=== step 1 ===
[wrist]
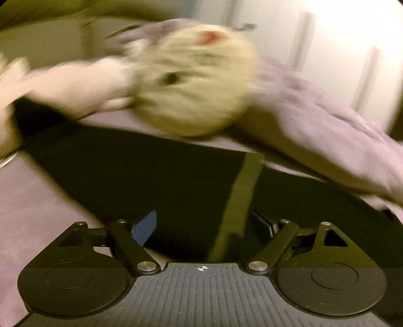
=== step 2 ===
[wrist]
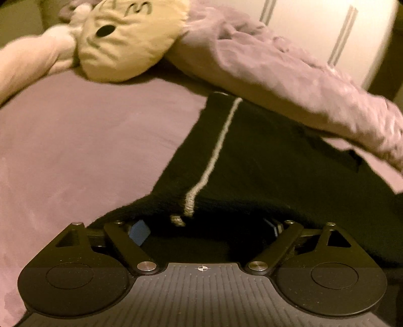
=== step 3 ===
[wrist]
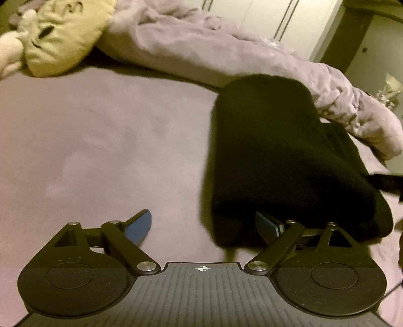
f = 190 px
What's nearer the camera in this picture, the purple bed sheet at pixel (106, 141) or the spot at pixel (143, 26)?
purple bed sheet at pixel (106, 141)
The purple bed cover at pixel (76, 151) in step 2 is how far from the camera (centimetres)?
18.6
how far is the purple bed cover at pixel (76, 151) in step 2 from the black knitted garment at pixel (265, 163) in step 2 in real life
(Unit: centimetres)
22.5
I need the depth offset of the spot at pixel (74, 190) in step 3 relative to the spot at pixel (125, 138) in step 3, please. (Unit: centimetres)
-6.7
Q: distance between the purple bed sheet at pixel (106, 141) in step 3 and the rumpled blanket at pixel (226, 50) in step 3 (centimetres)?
32.6
